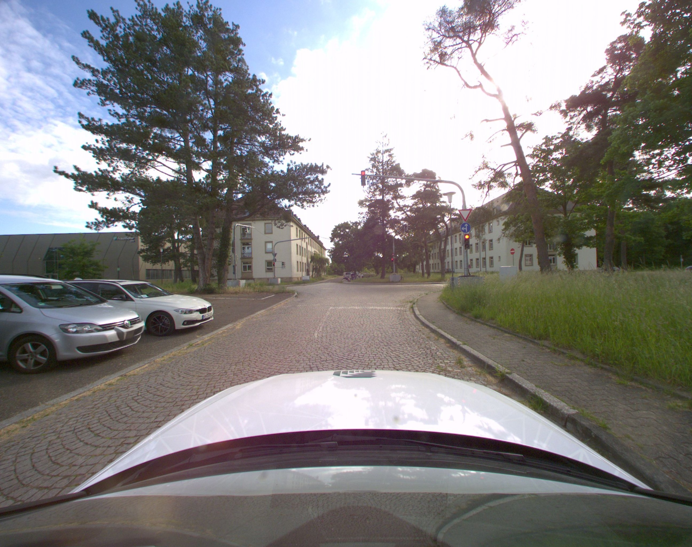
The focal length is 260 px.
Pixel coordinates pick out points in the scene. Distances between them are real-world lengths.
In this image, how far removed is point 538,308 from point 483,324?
1.36 meters

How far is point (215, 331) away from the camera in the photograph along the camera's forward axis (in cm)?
760

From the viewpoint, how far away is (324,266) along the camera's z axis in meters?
69.8

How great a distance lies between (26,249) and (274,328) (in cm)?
7107

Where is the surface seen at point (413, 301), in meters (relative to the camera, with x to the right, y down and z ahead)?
(3.28, 1.55, 13.59)

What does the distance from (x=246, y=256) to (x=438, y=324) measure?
4657 centimetres

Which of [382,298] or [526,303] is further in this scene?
[382,298]

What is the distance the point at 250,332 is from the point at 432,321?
516 cm

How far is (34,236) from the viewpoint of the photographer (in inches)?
1891

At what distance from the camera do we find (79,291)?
18.9ft

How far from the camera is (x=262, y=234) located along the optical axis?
157 ft

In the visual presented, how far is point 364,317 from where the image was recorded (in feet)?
29.2

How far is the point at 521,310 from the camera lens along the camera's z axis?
244 inches

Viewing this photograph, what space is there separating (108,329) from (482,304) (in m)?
9.19

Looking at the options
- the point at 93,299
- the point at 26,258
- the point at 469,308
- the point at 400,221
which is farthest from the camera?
the point at 26,258

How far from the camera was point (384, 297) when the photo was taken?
1575 centimetres

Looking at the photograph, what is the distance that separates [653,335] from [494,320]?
10.4ft

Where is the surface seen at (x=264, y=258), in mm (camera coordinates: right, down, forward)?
(-15991, -2490, 47952)

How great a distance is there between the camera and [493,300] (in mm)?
7925

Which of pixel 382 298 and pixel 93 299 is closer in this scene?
pixel 93 299

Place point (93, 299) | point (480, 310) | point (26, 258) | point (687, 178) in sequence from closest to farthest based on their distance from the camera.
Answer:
point (93, 299) < point (480, 310) < point (687, 178) < point (26, 258)

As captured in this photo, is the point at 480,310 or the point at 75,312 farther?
the point at 480,310

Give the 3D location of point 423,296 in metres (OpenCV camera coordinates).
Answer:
(4.32, 1.46, 15.46)
